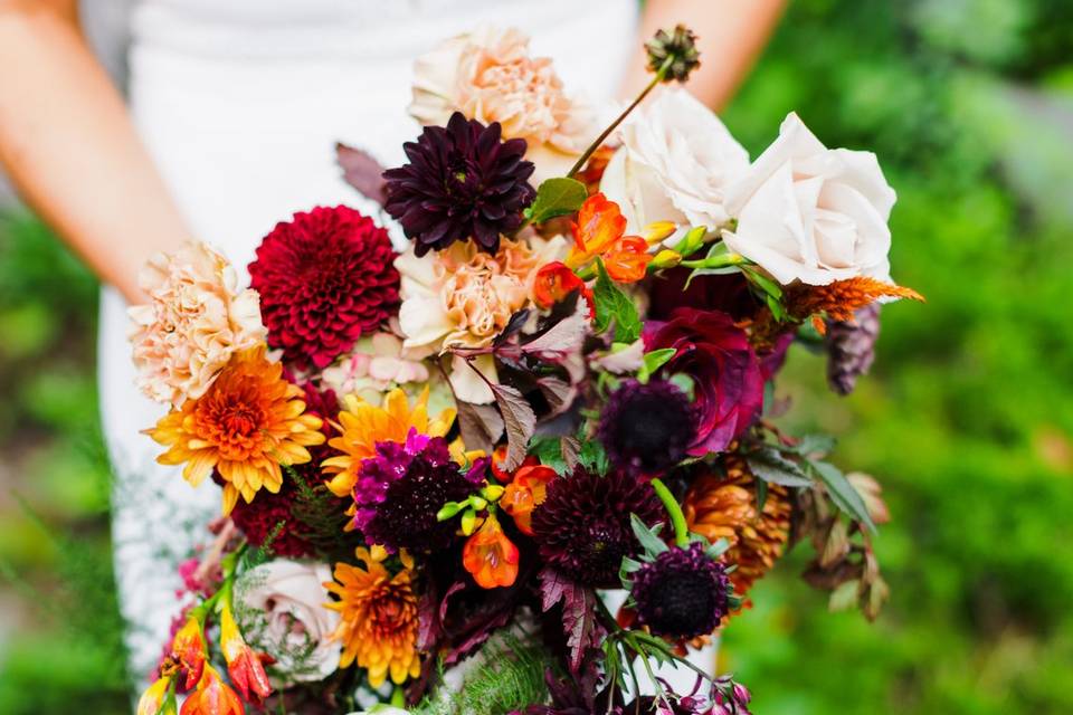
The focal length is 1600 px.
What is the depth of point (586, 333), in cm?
67.1
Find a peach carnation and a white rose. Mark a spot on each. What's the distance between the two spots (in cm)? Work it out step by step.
Peach carnation: at (190, 323), depth ≈ 69.4 cm
White rose: at (813, 211), depth ≈ 69.9 cm
Gap in the image plane ≈ 27.5 cm
Depth gap = 69.9 − 69.4 = 0.5 cm
Distance = √(gap in the image plane² + depth gap²) = √(27.5² + 0.5²) = 27.5 cm
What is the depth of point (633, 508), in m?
0.682
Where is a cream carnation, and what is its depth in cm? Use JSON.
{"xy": [502, 94], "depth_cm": 73.2}
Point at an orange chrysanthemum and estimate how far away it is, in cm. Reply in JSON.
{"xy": [240, 429], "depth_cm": 70.4}
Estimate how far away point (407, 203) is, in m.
0.708
